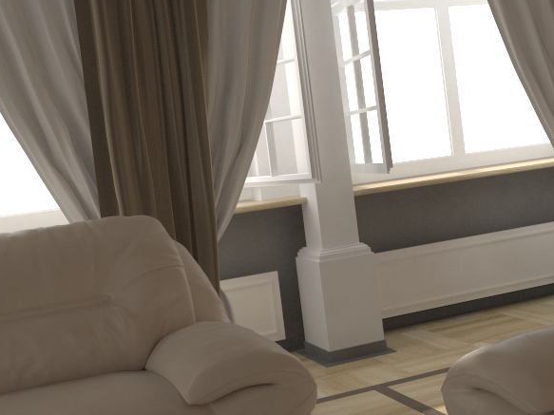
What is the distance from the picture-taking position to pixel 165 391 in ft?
7.33

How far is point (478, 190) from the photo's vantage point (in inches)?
192

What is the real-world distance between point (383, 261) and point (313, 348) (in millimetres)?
621

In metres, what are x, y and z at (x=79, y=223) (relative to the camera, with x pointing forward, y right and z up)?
(2.81, -0.66, -0.05)

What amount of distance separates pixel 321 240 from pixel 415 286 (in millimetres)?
766

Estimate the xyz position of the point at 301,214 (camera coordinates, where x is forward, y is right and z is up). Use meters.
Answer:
(4.47, 0.13, -0.03)

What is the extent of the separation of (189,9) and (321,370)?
1780 mm

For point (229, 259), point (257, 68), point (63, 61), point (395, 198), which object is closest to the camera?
point (63, 61)

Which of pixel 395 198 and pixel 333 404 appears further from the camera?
pixel 395 198

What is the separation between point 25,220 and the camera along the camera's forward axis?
4085 millimetres

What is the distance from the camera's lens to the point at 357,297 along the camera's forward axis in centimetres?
414

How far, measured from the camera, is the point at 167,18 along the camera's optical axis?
133 inches

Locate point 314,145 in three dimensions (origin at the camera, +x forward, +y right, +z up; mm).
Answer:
(3896, 172, 287)

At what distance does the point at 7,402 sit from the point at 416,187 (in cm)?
293

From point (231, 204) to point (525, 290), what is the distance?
7.34 ft

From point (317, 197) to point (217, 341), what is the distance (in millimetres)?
1876

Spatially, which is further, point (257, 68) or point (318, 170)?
point (318, 170)

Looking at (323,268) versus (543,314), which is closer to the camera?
(323,268)

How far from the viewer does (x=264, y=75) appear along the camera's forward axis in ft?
11.8

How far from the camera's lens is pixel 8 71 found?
329 cm

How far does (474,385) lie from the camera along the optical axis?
1.93m

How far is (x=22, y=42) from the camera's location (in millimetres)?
3238

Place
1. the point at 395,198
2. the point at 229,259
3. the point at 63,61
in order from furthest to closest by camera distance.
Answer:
the point at 395,198, the point at 229,259, the point at 63,61
